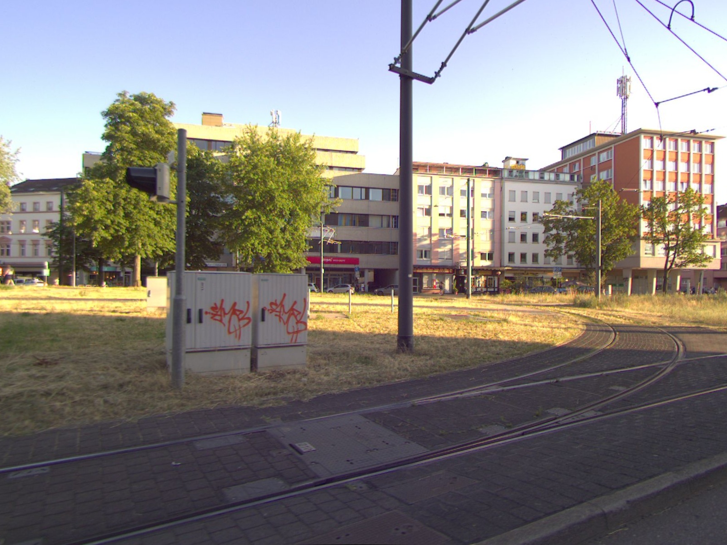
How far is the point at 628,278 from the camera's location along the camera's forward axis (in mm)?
70948

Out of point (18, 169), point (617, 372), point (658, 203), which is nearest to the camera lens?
point (617, 372)

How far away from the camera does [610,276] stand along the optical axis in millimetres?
70641

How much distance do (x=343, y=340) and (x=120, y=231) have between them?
34298mm

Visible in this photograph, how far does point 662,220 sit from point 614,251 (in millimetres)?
8773

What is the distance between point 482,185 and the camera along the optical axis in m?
65.9

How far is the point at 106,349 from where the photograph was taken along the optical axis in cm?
695

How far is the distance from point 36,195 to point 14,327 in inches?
3269

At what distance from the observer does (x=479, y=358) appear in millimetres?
8221

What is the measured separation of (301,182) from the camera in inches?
1652

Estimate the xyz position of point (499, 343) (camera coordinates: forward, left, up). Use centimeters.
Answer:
(998, -302, -152)

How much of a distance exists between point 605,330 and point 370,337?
7893mm

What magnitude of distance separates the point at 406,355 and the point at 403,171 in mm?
3366

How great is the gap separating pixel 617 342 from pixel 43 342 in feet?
40.7

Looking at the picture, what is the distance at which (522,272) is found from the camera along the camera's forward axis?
66.9 m

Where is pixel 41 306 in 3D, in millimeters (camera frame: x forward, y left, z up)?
(13028, 9517, -958)

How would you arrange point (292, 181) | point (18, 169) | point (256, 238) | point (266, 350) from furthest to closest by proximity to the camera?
point (18, 169)
point (292, 181)
point (256, 238)
point (266, 350)

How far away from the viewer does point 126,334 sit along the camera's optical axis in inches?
346

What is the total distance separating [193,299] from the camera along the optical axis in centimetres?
621

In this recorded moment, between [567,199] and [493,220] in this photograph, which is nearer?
[567,199]

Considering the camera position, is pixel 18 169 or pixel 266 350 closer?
pixel 266 350

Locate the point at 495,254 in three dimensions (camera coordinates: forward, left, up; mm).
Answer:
(66065, -19386, 2498)
